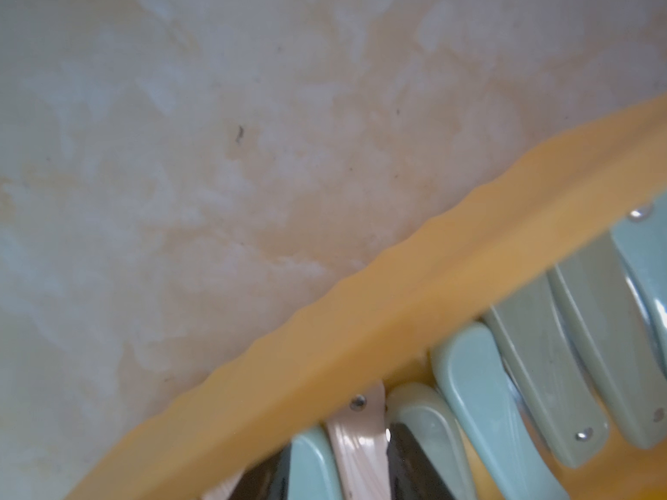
Lining up the fingers on the teal-handled folded knife at pixel (310,468) means moving them 0.6 cm left and 1.2 cm down.
Getting the TCP in line with the pale pink-handled folded knife at pixel (358,435) takes 1.0 cm right and 0.3 cm down.
